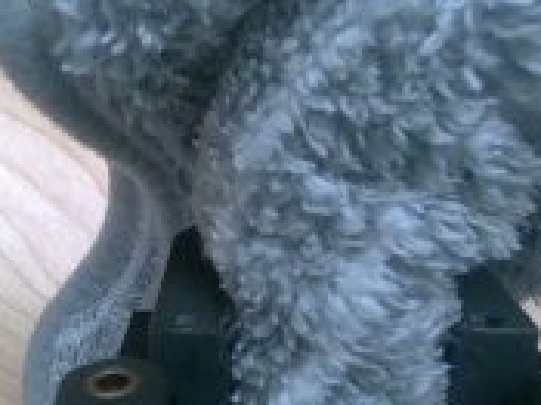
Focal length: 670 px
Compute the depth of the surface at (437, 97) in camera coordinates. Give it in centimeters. 7.0 centimeters.
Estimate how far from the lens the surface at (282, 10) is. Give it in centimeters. 7.4 centimeters.
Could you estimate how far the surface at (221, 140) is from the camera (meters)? 0.077 meters.
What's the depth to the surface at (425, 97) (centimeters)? 7.0 centimeters.
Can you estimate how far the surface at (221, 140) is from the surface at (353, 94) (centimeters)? 1.6 centimeters.
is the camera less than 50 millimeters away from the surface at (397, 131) No.
